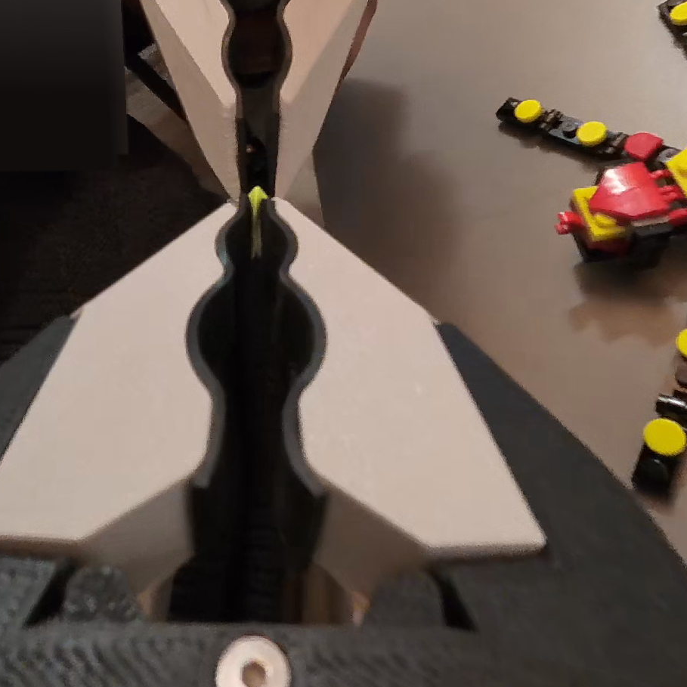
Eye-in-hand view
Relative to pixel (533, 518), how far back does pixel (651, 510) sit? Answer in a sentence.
Pixel (651, 510) sits 8.6 centimeters further back.
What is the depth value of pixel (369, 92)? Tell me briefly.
Close to 26.0 centimeters.
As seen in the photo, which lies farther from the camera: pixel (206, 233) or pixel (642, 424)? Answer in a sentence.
The farther one is pixel (642, 424).
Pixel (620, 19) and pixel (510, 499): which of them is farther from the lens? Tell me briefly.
Pixel (620, 19), by depth.
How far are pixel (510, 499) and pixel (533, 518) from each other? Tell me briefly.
Roughly 0.3 centimeters in a straight line.
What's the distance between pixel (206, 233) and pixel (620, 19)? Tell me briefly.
18.4 centimeters or so.
